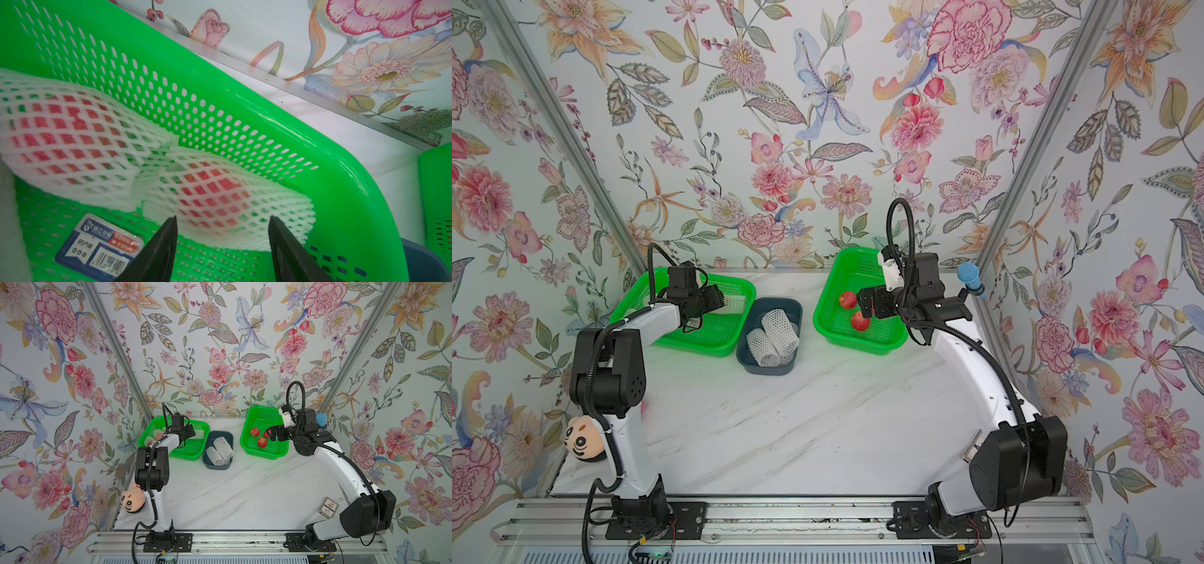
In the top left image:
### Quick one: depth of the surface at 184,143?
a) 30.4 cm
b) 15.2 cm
b

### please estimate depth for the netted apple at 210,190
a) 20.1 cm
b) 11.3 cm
b

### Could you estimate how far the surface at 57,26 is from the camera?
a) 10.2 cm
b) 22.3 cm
a

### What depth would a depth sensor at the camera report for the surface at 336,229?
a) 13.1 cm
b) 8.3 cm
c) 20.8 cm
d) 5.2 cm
a

